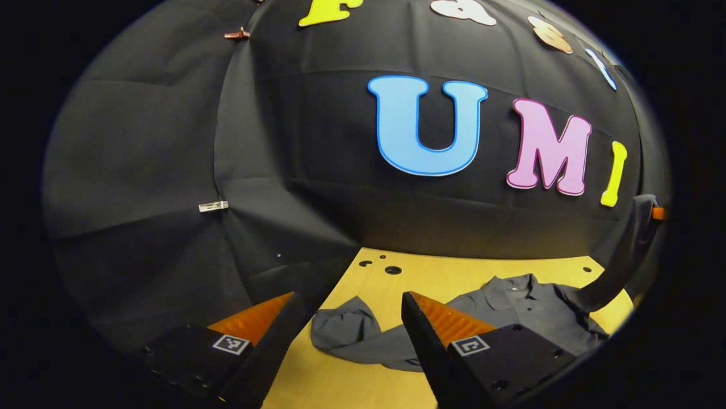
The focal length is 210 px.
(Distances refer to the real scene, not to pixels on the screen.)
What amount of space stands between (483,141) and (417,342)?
1.934 feet

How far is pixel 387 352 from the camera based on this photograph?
0.993 ft

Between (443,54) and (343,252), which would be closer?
(443,54)

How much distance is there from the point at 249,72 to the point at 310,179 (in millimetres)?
516

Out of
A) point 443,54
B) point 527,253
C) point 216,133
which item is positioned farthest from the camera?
point 527,253

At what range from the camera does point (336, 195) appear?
0.672 m

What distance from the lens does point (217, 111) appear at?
1.666 ft

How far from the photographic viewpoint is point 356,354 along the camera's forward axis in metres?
0.298

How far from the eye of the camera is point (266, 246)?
65.7 cm

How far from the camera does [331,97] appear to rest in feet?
1.748

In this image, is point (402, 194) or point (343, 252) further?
point (343, 252)

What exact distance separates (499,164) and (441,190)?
0.207 metres

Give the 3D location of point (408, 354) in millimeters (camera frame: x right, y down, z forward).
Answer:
(91, 321, 295)

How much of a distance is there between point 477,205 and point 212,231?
84.0 centimetres

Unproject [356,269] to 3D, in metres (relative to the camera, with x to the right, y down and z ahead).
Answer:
(-0.020, 0.237, 0.641)

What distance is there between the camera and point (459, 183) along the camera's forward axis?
0.567m

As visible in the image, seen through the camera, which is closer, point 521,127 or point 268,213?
point 521,127

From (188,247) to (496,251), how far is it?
3.385ft

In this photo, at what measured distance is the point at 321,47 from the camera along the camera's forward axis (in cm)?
46.8

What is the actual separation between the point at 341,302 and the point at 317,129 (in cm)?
55.6

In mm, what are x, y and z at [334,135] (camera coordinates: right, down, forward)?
(-84, -228, 582)

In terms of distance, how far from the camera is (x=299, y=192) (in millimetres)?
687

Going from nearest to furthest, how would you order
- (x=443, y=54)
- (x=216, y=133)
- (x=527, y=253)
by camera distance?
(x=443, y=54) → (x=216, y=133) → (x=527, y=253)
